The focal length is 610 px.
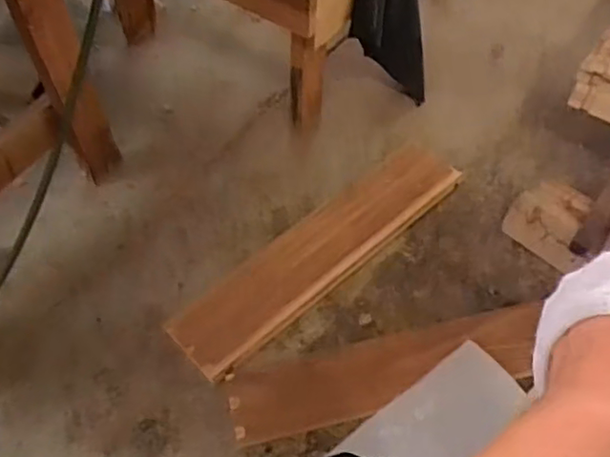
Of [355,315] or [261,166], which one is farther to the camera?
[261,166]

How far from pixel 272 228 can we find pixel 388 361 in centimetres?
27.3

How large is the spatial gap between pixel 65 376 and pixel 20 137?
1.185 ft

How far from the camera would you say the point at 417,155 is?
1043 mm

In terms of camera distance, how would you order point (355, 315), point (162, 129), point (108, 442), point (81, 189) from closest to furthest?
point (108, 442) < point (355, 315) < point (81, 189) < point (162, 129)

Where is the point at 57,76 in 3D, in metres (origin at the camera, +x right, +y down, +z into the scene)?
(-0.347, -0.213, 0.853)

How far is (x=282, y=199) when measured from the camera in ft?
3.26

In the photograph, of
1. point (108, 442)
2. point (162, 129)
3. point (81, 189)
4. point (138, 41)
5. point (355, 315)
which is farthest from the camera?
point (138, 41)

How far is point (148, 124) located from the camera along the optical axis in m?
1.10

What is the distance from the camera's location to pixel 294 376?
82.0 centimetres

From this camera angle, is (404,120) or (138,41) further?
(138,41)

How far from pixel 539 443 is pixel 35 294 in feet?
2.47

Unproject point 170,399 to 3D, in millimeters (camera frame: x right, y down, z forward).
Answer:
(-174, 221, 793)

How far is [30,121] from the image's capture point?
2.996 feet

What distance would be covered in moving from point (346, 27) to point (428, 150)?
0.806ft

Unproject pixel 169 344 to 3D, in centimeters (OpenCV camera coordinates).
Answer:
(-18.3, 15.8, 82.8)

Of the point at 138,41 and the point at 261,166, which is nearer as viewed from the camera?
the point at 261,166

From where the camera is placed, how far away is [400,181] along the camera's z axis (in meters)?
1.01

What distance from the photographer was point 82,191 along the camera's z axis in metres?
0.99

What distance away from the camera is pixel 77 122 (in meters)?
0.92

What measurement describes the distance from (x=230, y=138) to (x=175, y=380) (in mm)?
453

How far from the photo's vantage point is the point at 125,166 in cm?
102.8

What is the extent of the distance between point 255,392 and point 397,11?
649mm
